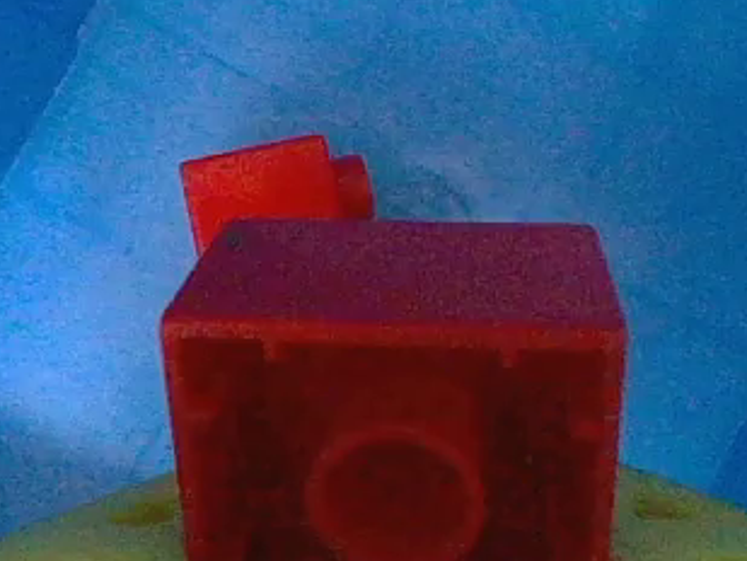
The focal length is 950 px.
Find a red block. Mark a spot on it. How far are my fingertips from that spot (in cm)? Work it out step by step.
Where the fingertips would meet: pixel (404, 516), depth: about 9.3 cm
Red block: pixel (400, 390), depth: about 6.6 cm
Forward = object depth - fingertip depth = 6.6 - 9.3 = -2.7 cm
Right of the fingertips: about -0.1 cm
Down from the fingertips: about -1.9 cm
Total distance = sqrt(forward^2 + right^2 + down^2) = sqrt((-2.7)^2 + (-0.1)^2 + (-1.9)^2) = 3.3 cm
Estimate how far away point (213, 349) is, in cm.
6.7
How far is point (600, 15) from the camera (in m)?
0.160
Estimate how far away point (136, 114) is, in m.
0.152
